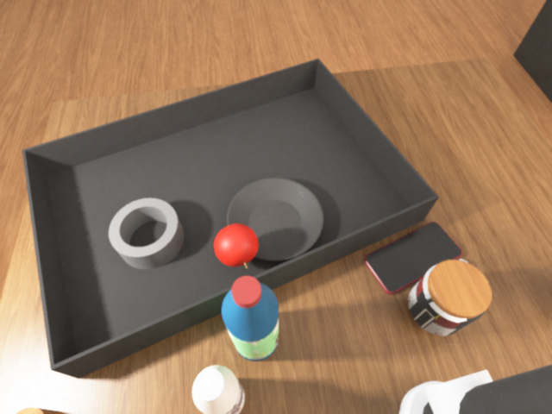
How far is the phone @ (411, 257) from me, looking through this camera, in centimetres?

60.5

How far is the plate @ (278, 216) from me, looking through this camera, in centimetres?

65.0

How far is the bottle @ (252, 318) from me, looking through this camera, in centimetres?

39.3

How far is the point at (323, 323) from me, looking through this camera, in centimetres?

55.6

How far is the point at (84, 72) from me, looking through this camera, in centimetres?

191.2

